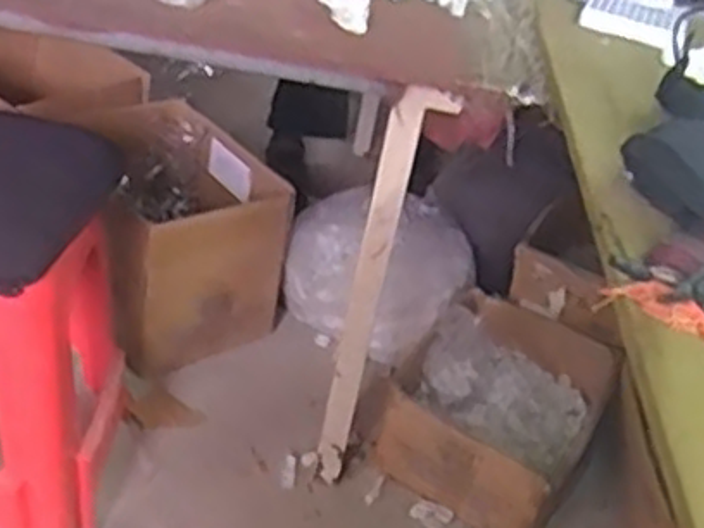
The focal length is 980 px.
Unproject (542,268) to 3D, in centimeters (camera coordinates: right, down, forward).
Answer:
(33.3, 0.8, 170.8)

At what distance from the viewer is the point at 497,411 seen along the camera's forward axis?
5.203ft

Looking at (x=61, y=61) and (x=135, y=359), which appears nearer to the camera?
(x=135, y=359)

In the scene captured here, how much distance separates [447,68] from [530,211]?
630 millimetres

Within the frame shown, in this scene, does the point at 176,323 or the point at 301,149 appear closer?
the point at 176,323

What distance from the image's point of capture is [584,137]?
0.902 m

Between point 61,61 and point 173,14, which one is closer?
point 173,14

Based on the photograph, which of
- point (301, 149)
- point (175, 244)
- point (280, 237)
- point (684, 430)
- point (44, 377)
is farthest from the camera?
point (301, 149)

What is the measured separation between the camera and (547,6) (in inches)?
48.67

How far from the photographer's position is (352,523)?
148.0 cm

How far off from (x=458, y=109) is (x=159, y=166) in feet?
2.534

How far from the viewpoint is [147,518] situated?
143.6 centimetres

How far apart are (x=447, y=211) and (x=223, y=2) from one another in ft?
2.466

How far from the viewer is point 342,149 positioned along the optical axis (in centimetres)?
228.9

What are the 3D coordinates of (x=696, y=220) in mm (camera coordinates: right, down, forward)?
(277, -35, 784)

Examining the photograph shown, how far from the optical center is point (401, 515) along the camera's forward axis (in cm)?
150.0

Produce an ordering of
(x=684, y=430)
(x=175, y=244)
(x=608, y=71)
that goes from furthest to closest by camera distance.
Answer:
1. (x=175, y=244)
2. (x=608, y=71)
3. (x=684, y=430)

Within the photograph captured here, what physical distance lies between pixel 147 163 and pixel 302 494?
675mm

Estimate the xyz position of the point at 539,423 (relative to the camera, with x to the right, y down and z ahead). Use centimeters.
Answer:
(30.4, 25.9, 159.0)

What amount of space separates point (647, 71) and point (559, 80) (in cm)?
12.4

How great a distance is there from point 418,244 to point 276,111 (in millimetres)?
661

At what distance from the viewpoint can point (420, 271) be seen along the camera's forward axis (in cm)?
172.1

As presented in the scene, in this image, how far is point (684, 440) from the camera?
1.907ft
